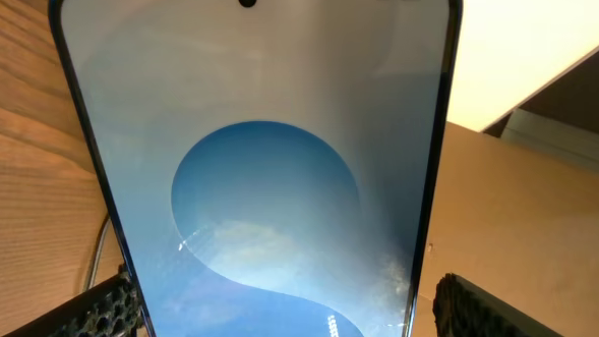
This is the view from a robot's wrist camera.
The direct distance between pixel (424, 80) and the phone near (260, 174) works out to 1.6 inches.
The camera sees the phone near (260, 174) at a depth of 3.0 inches.
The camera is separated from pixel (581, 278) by 27.0 inches.
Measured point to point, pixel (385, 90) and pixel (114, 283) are 3.1 inches apart.
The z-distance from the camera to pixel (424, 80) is 2.5 inches.
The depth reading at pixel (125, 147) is 2.9 inches.
